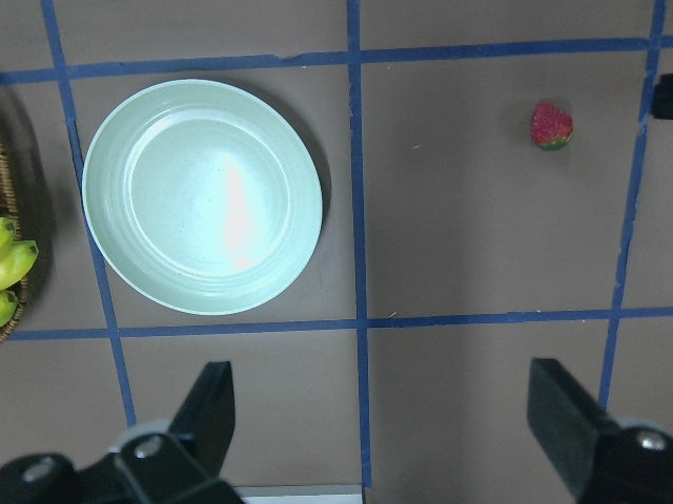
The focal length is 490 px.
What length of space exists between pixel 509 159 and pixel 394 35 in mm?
140

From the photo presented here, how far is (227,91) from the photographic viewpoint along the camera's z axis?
0.383 metres

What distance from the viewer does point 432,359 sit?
0.480 metres

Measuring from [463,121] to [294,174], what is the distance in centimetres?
14.7

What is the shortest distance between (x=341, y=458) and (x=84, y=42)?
0.456 meters

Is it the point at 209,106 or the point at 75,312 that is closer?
the point at 209,106

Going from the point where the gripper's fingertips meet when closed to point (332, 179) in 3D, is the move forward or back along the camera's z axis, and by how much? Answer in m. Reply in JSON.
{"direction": "forward", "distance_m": 0.265}

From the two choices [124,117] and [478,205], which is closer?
[124,117]

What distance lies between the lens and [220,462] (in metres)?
0.128

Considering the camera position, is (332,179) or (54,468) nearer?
(54,468)

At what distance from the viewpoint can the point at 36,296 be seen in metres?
0.462

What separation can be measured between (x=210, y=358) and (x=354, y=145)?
0.249 m

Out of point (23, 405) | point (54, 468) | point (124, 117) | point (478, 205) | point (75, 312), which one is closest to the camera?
point (54, 468)

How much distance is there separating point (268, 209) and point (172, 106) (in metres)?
0.112

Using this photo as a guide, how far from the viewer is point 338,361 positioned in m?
0.482

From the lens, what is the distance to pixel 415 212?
0.433 m

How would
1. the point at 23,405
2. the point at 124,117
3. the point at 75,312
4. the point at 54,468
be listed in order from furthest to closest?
the point at 23,405 > the point at 75,312 > the point at 124,117 > the point at 54,468

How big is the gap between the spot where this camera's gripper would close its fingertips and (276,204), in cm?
28.6

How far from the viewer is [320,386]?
491 millimetres

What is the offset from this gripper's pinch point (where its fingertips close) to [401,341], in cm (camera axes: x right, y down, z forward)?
(4.3, 5.0, 31.5)

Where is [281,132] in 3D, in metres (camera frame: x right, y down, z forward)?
(-0.051, -0.095, 0.396)

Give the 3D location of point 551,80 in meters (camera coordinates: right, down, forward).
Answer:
(0.167, -0.138, 0.398)

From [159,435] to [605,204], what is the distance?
16.89 inches

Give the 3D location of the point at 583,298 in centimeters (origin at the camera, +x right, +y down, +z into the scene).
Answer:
(22.2, 4.5, 45.9)

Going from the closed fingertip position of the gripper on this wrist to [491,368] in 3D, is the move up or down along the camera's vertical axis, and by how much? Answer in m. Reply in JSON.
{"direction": "down", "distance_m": 0.077}

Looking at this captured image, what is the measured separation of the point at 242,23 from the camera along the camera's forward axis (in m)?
0.386

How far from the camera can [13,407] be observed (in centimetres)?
50.3
